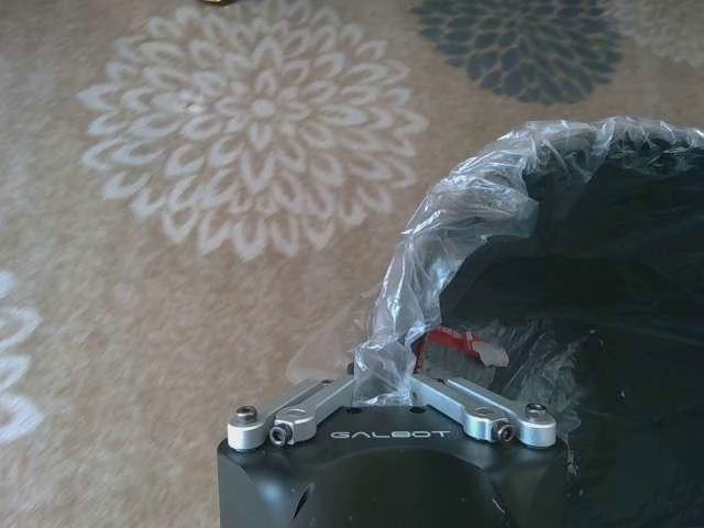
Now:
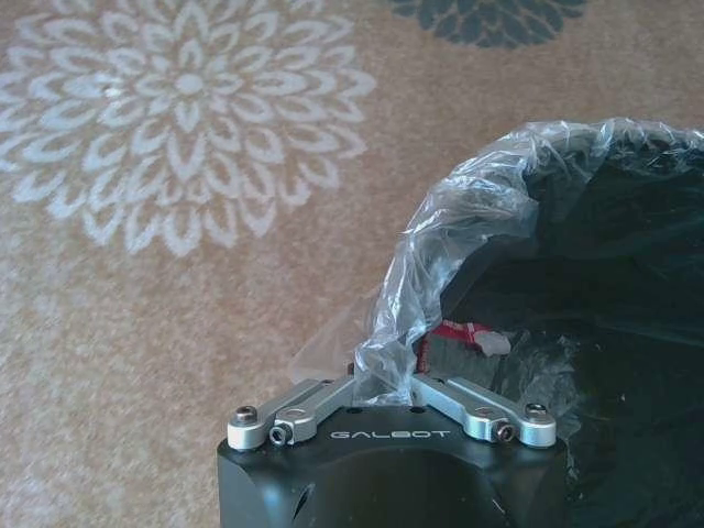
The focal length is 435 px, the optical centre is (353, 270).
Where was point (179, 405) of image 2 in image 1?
[238, 394]
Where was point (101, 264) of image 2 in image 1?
[176, 260]
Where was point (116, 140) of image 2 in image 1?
[195, 151]
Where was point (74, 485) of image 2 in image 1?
[138, 459]
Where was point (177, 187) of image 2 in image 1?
[247, 198]
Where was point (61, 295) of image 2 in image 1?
[138, 285]
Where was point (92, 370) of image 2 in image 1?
[162, 355]
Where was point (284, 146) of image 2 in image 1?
[344, 172]
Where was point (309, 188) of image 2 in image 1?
[365, 211]
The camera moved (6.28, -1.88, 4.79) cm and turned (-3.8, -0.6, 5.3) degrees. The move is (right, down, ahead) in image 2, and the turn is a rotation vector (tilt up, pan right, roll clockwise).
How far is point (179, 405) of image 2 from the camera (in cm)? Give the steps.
Same point in image 1: (238, 394)
Lens distortion: small
With the camera's turn undone = (238, 394) rotated by (3.8, 0.6, -5.3) degrees = (255, 373)
Shift in x = 255 - 179 = 76 px
Pixels from centre = 255 - 353 = -98 px
Depth = (focal length × move right - pixels from centre × move ahead) / shift = (435 × 6.28 - (-98) × 4.79) / 76 = (2731.8 - (-469.42)) / 76 = 3201.22 / 76 = 42.1 cm
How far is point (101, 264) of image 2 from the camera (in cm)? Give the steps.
Same point in image 1: (176, 260)
Lens distortion: small
With the camera's turn undone = (176, 260) rotated by (3.8, 0.6, -5.3) degrees = (179, 247)
Shift in x = 179 - 101 = 78 px
Pixels from centre = 179 - 353 = -174 px
Depth = (focal length × move right - pixels from centre × move ahead) / shift = (435 × 6.28 - (-174) × 4.79) / 78 = (2731.8 - (-833.46)) / 78 = 3565.26 / 78 = 45.7 cm
